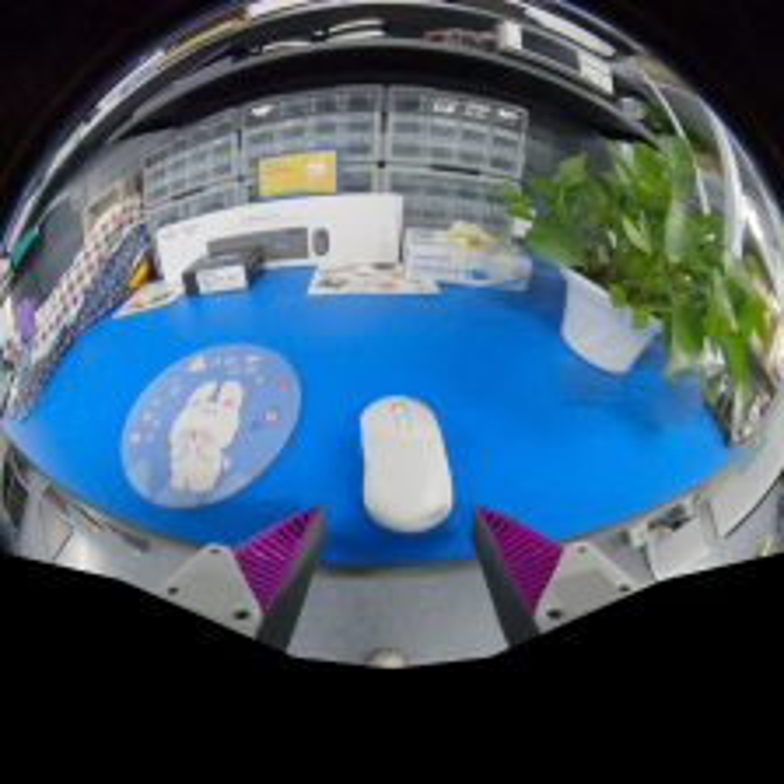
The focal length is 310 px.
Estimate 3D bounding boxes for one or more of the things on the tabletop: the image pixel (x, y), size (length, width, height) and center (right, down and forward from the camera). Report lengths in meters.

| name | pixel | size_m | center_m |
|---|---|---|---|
| white computer mouse | [407, 474] | [0.110, 0.057, 0.030] | [0.008, 0.051, 0.221] |

